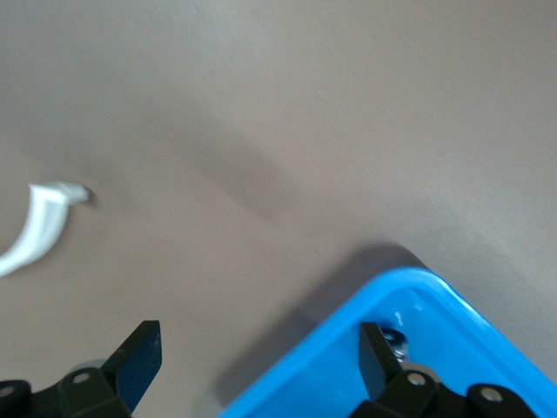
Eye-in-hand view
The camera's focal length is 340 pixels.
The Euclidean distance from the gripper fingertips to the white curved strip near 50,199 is 20 cm.
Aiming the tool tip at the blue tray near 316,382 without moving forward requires 4 cm to the right and 10 cm down.
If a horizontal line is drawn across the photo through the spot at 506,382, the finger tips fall above it.
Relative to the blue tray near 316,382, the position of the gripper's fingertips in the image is higher.
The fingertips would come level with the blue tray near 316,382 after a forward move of 13 cm.
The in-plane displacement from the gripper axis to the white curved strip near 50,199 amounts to 16 cm to the left and 6 cm up.
